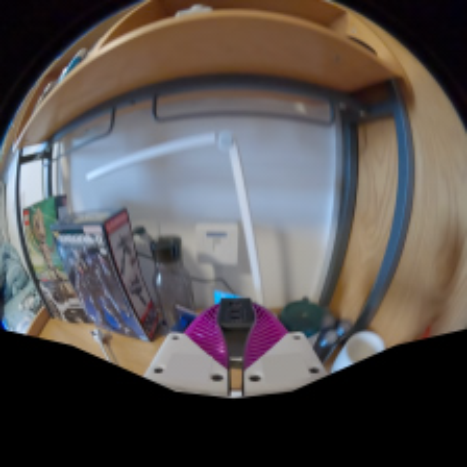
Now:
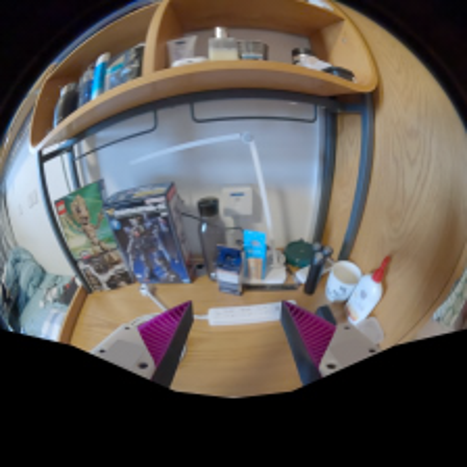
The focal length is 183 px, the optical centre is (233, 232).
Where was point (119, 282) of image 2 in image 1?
[76, 317]
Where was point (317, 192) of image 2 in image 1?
[331, 235]
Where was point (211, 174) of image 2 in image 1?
[186, 203]
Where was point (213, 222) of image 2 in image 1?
[173, 271]
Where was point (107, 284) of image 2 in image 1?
[65, 315]
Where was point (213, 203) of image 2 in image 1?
[174, 244]
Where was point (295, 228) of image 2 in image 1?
[298, 285]
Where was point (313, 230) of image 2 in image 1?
[323, 287]
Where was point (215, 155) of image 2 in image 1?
[193, 177]
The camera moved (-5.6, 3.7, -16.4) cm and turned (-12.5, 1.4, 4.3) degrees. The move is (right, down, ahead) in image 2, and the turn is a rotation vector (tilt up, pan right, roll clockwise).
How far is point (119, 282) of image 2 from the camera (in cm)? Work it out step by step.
In image 1: (76, 317)
Lens distortion: too large to triangulate
Estimated depth: about 52.1 cm
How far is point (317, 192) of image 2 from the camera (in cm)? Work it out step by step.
In image 1: (331, 235)
Lens distortion: too large to triangulate
Estimated depth: about 57.7 cm
